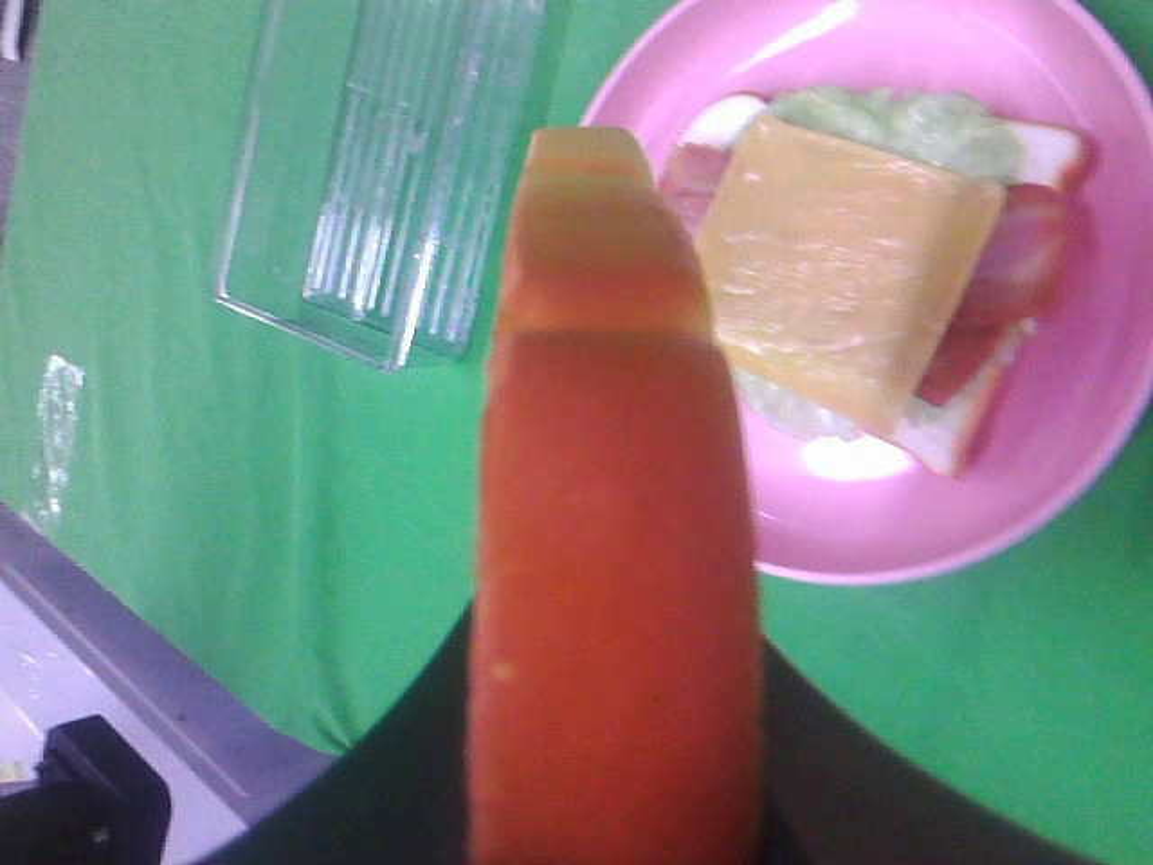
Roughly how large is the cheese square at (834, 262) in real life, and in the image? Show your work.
Actual span ≈ 8.4 cm
Opposite edges: (713, 206), (950, 316)
Span in the image = √((950 − 713)² + (316 − 206)²) = 261 px
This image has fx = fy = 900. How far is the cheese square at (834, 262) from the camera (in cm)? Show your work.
Distance from the camera = focal length × actual span / span in the image = 900 × 8.4 / 261 = 29.0 cm
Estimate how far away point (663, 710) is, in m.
0.060
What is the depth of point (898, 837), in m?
0.064
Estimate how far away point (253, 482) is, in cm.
49.3
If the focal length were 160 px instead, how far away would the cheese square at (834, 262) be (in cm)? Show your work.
Distance from the camera = focal length × actual span / span in the image = 160 × 8.4 / 261 = 5.1 cm
